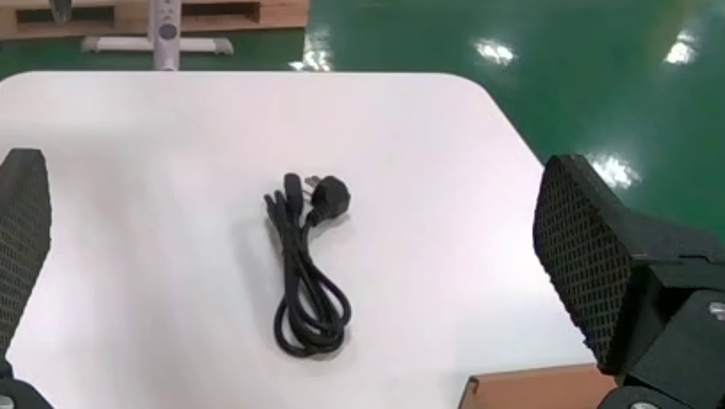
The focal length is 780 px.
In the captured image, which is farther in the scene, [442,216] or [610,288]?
[442,216]

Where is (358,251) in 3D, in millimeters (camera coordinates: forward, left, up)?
(661, 5, -38)

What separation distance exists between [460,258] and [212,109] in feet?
1.03

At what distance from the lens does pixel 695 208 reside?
2043 millimetres

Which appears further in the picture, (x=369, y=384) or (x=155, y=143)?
(x=155, y=143)

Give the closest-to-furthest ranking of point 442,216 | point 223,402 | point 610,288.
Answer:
point 610,288
point 223,402
point 442,216

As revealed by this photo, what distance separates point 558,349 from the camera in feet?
1.97

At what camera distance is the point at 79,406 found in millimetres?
517

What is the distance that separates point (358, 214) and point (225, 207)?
118 millimetres

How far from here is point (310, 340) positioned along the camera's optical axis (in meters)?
0.57

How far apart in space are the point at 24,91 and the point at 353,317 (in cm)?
46.6

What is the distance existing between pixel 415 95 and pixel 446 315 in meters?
0.31

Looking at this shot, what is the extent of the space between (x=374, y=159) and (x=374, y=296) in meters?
0.18

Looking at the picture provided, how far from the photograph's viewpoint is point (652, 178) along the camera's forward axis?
2.12 m

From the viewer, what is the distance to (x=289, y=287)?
0.60 m

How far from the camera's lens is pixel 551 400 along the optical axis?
1.729 ft

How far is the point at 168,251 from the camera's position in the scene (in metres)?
0.64

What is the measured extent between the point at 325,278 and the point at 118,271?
0.552 ft

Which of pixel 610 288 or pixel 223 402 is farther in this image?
pixel 223 402

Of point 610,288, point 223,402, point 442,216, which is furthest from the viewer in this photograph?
point 442,216

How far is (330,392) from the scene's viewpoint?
1.805 ft

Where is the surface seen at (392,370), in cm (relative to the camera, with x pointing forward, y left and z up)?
(57.0, -1.9, -11.6)

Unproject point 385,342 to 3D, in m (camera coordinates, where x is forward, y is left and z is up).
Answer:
(0.588, -0.015, -0.100)
